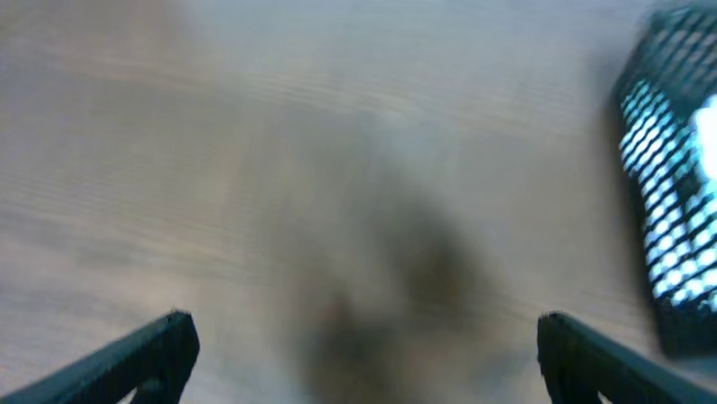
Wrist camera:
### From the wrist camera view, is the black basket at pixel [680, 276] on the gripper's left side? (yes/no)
No.

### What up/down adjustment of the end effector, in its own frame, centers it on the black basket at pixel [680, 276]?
Down 0.075 meters.

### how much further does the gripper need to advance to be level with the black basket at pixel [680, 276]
About 0.120 meters.

